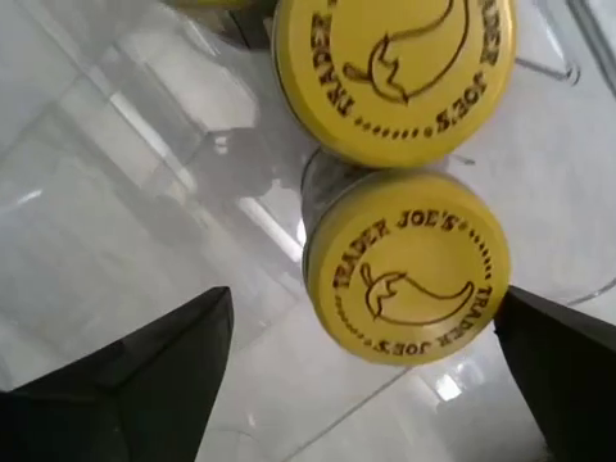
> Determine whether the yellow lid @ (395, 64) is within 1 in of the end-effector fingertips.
No
